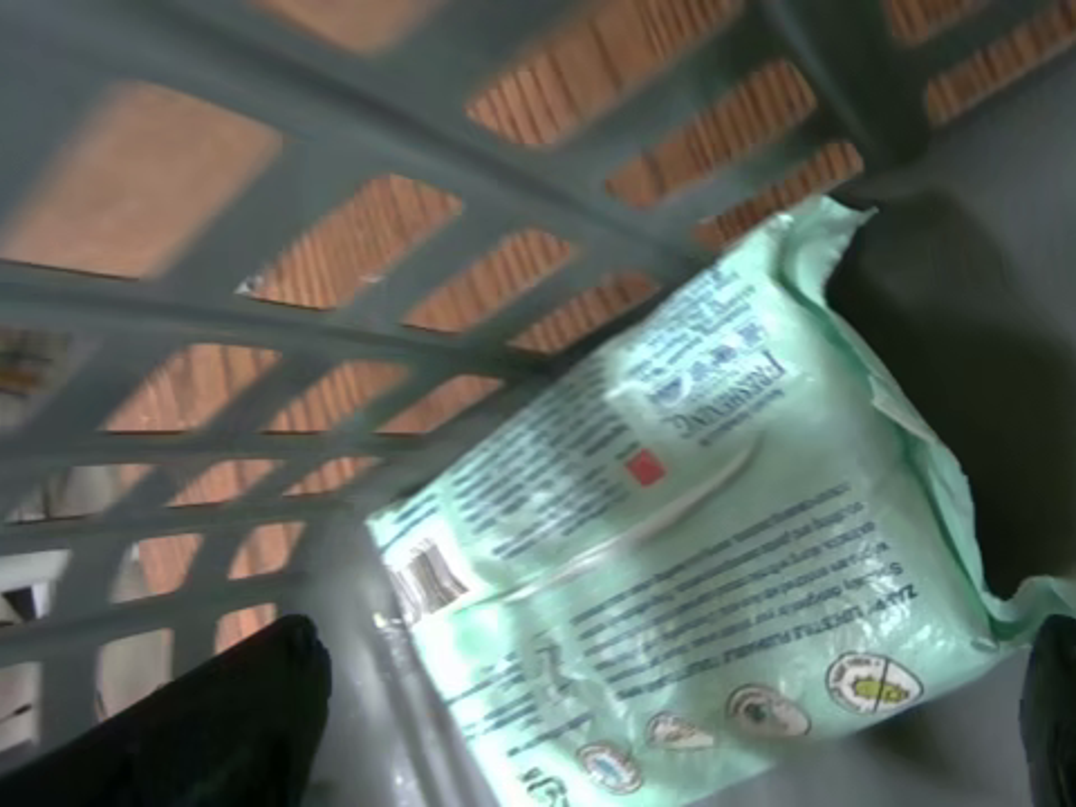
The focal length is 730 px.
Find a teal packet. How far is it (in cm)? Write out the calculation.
Position in the image: (682, 563)
Edge pixels: (601, 349), (800, 746)
Size in pixels = √((800 - 601)² + (746 - 349)²) = 444 px
True size ≈ 7.1 cm
Distance from the camera = focal length × true size / size in pixels = 730 × 7.1 / 444 = 11.7 cm
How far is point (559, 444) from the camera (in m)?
0.126
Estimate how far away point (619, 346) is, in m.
0.121
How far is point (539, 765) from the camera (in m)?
0.137
